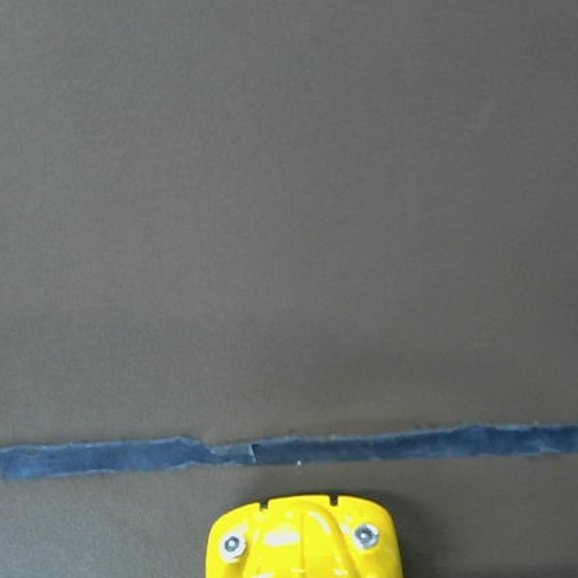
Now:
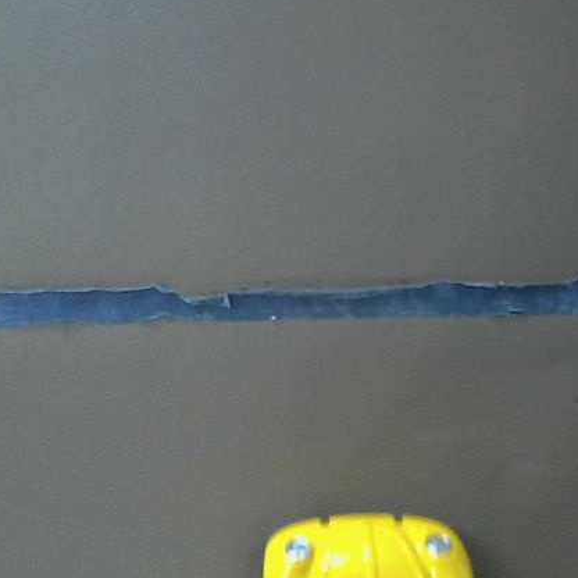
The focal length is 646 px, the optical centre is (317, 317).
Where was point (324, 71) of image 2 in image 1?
[341, 200]
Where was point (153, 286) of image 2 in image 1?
[178, 439]
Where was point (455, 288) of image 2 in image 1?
[486, 431]
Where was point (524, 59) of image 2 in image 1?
out of view
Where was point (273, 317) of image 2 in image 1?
[298, 462]
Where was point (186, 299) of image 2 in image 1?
[213, 449]
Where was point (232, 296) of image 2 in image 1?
[257, 446]
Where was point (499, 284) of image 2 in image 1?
[534, 424]
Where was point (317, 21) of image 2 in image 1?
[330, 135]
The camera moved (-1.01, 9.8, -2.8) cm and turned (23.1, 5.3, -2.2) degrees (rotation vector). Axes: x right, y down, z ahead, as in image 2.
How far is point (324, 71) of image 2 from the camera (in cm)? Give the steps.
In image 1: (341, 200)
Lens distortion: small
Corrected for the turn = (341, 200) rotated by (-23.1, -5.3, 2.2) degrees = (280, 464)
Shift in y = 464 - 71 = 393 px
Pixels from centre = 464 - 317 = 147 px
Depth = (focal length × move down - pixels from centre × move ahead) / shift = (646 × 9.8 - 147 × (-2.8)) / 393 = (6330.8 - (-411.6)) / 393 = 6742.4 / 393 = 17.2 cm
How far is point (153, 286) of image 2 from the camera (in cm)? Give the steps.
In image 1: (178, 439)
Lens distortion: small
Corrected for the turn = (178, 439) rotated by (-23.1, -5.3, 2.2) degrees = (70, 750)
Shift in y = 750 - 286 = 464 px
Pixels from centre = 750 - 317 = 433 px
Depth = (focal length × move down - pixels from centre × move ahead) / shift = (646 × 9.8 - 433 × (-2.8)) / 464 = (6330.8 - (-1212.4)) / 464 = 7543.2 / 464 = 16.3 cm
